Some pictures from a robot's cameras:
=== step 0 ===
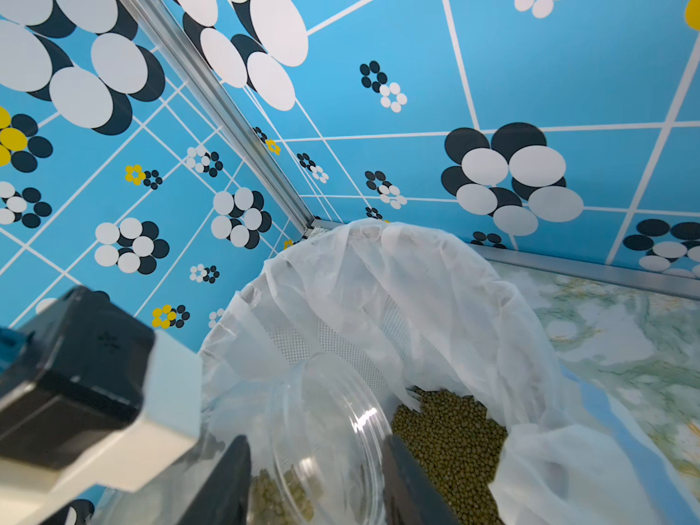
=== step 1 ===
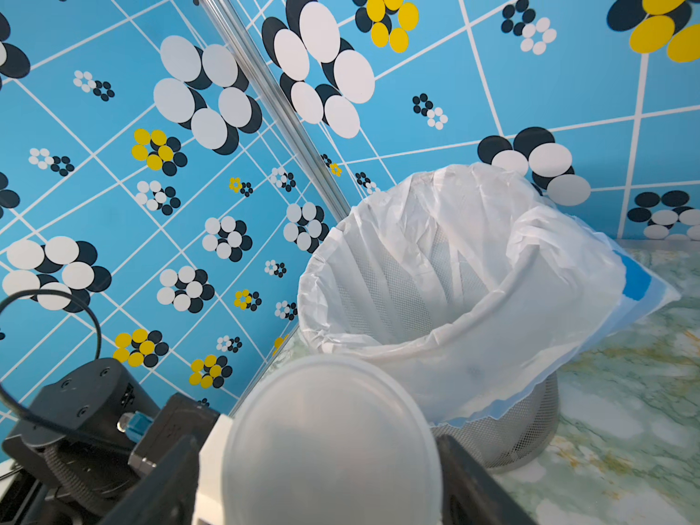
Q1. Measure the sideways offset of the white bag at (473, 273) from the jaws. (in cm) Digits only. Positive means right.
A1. 21

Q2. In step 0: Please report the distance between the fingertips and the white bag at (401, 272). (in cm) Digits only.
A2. 17

